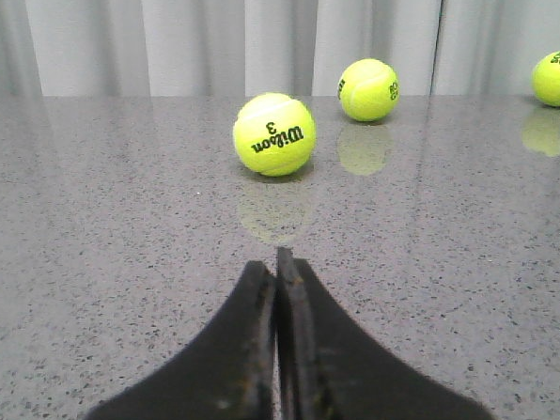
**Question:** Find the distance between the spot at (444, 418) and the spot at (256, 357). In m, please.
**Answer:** 0.029 m.

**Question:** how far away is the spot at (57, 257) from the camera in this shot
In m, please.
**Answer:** 0.288 m.

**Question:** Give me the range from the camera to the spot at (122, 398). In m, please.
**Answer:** 0.061 m.

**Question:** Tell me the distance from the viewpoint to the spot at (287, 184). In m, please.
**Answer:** 0.378 m.

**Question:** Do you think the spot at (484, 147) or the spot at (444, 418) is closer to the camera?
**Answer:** The spot at (444, 418).

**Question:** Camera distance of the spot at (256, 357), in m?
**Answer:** 0.075 m.

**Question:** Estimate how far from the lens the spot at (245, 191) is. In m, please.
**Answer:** 0.367 m.

